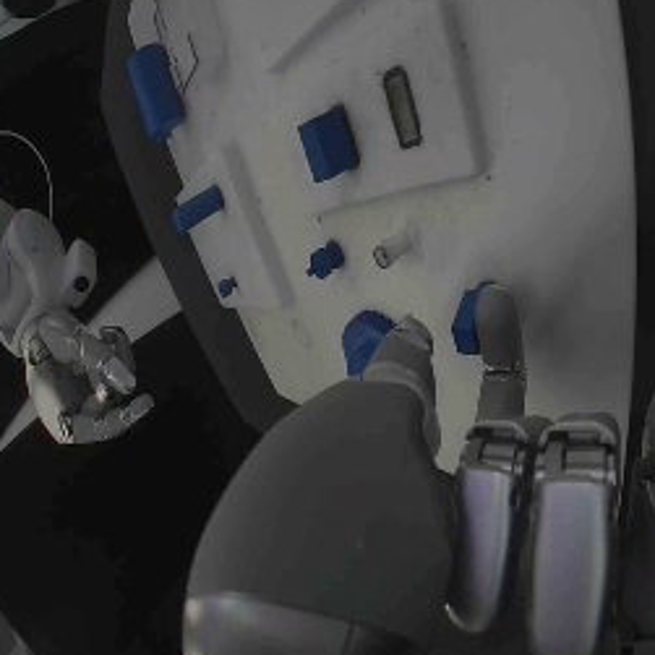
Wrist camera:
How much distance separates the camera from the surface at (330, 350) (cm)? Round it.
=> I'd estimate 28 centimeters.
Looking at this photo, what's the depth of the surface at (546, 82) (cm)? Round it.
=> 9 centimeters or so.
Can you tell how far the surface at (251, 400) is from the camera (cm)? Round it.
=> Roughly 60 centimeters.
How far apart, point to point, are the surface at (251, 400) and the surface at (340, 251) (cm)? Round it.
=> roughly 43 centimeters
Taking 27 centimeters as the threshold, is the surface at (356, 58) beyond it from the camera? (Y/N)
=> N.
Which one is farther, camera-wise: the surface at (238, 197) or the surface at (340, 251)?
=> the surface at (238, 197)
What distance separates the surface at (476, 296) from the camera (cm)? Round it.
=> Somewhere near 13 centimeters.
